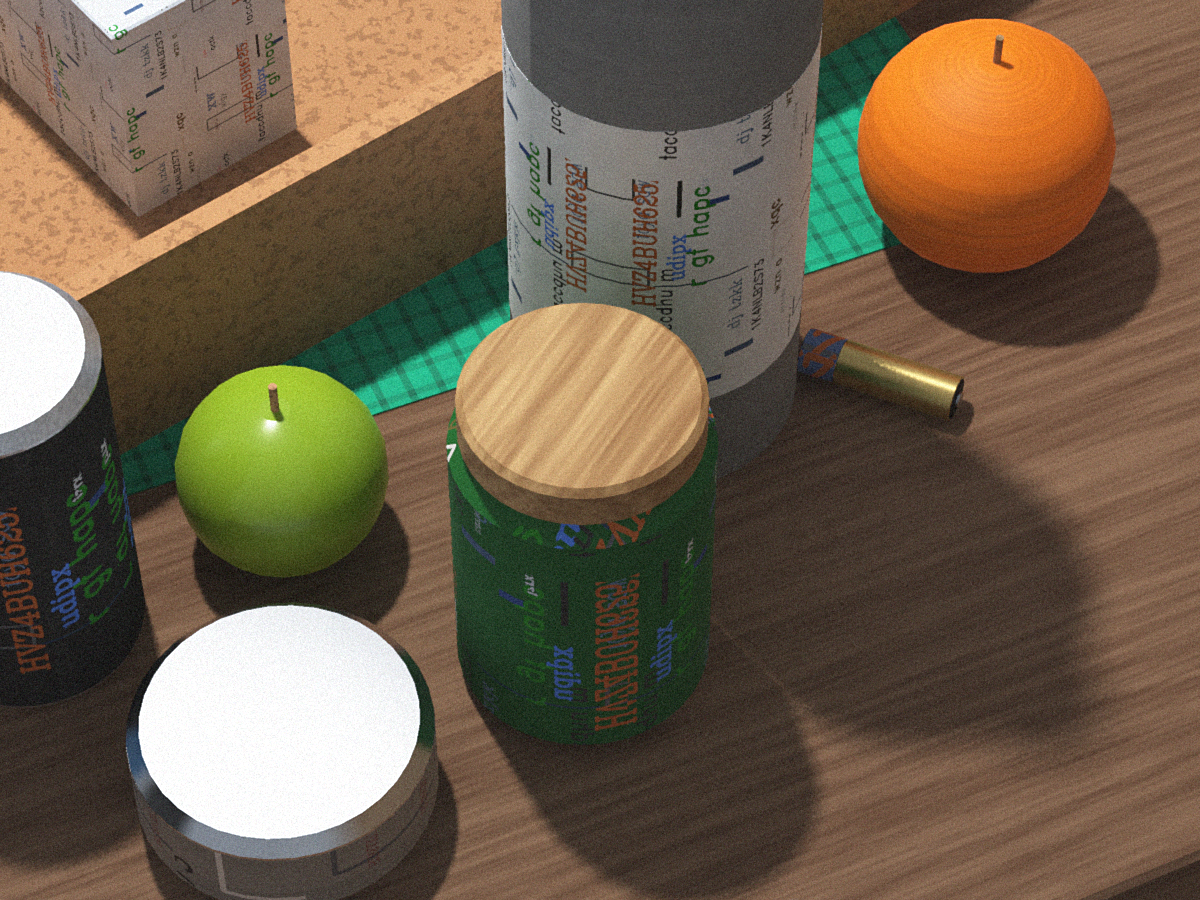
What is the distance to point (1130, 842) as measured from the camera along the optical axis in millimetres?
956

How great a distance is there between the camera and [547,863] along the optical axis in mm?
951

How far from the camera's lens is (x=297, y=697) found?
0.94 metres

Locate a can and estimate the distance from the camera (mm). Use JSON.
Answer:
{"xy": [283, 754], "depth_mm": 932}

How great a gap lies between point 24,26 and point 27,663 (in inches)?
9.28

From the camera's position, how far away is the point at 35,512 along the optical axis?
2.994 feet

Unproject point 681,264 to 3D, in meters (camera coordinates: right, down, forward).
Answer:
(0.023, -0.052, 0.953)

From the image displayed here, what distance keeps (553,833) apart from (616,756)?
31mm

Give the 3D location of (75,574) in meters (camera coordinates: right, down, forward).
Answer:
(-0.144, 0.034, 0.942)

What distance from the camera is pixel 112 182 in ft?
3.61

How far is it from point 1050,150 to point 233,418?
0.856 feet

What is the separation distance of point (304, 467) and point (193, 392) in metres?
0.09

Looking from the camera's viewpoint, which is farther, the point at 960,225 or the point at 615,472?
the point at 960,225

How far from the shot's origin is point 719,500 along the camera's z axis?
3.383 feet

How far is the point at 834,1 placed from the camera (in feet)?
3.71

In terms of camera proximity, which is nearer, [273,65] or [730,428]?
[730,428]

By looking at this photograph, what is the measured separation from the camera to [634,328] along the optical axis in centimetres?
91.9

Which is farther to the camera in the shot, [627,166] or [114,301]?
[114,301]
